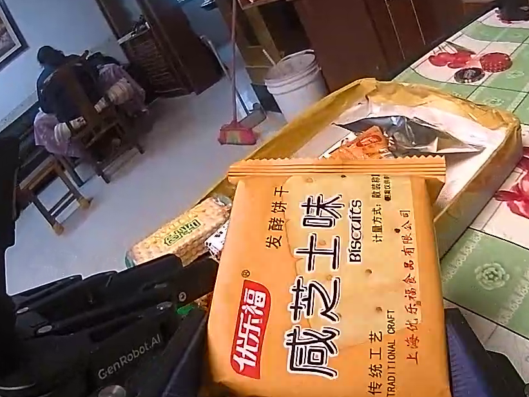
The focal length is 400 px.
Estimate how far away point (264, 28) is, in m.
2.010
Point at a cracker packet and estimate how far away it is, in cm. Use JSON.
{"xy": [328, 307], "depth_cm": 10.9}
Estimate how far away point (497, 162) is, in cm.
26.2
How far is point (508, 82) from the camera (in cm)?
38.6
